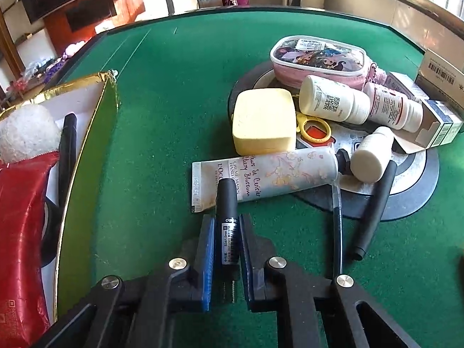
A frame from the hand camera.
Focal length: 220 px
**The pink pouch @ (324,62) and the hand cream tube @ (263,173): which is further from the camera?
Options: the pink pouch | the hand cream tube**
the pink pouch

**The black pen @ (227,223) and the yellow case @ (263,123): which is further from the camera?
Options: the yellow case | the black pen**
the yellow case

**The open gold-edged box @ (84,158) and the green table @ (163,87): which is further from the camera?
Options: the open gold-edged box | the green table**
the green table

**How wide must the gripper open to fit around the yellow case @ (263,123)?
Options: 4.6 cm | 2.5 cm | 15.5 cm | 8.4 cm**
4.6 cm

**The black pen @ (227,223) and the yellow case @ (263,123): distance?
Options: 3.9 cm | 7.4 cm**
7.4 cm

